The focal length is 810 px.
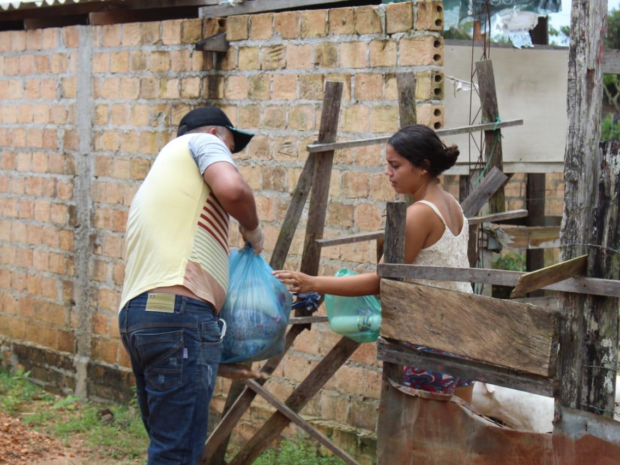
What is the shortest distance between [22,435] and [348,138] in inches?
110

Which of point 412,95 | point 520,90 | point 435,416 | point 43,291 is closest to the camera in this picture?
point 435,416

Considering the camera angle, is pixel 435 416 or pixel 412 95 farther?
pixel 412 95

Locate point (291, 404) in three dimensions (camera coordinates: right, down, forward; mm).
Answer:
(-91, 839, 3952)

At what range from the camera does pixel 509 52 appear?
5.41m

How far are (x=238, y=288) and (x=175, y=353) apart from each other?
418mm

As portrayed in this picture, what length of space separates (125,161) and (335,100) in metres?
2.69

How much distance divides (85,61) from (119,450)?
2.94 m

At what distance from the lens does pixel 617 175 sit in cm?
250

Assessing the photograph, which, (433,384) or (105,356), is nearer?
(433,384)

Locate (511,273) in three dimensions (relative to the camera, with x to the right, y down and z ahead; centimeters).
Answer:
(64, 13, 256)

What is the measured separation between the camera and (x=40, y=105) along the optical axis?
21.6ft

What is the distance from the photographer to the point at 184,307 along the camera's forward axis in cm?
309

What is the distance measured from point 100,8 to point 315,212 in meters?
3.27

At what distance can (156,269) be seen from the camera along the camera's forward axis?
3116 mm

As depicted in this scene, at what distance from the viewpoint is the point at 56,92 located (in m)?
6.45

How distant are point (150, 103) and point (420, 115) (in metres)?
2.24

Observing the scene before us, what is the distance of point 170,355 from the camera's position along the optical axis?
3098 millimetres

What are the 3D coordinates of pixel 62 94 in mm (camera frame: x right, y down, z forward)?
(-1972, -1104, 6414)

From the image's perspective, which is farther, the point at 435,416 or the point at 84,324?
the point at 84,324

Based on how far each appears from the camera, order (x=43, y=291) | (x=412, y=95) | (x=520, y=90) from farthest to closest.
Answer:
1. (x=43, y=291)
2. (x=520, y=90)
3. (x=412, y=95)

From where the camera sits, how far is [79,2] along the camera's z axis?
20.1 feet

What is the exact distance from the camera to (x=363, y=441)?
15.6ft
